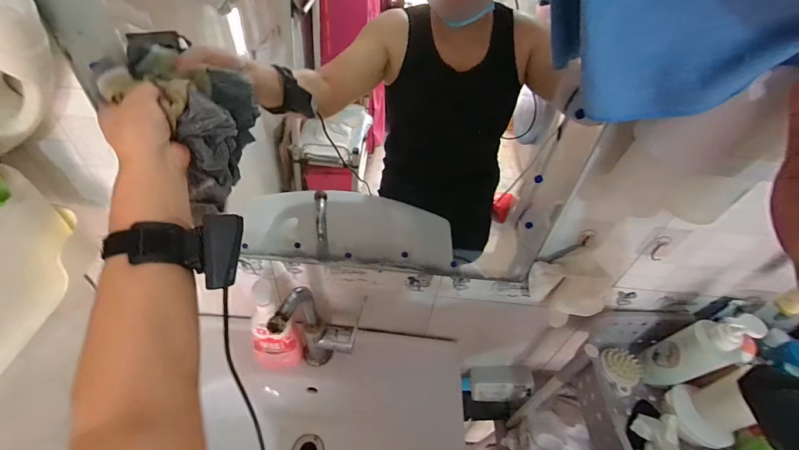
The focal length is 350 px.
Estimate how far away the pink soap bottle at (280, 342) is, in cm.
61.4
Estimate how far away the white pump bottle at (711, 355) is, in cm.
56.9
